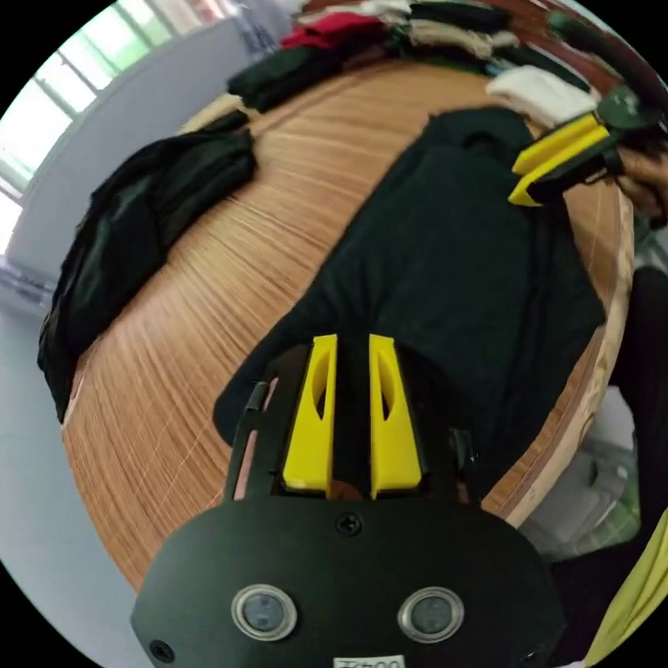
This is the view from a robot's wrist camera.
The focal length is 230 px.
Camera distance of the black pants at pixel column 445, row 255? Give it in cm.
About 23.9cm
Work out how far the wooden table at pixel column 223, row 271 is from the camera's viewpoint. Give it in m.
About 0.383m
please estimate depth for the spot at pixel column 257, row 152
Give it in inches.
About 19.5in
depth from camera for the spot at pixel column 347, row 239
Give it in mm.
About 293mm
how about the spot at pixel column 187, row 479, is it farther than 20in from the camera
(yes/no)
No
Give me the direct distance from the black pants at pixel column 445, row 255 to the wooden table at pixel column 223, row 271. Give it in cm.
About 35.8cm
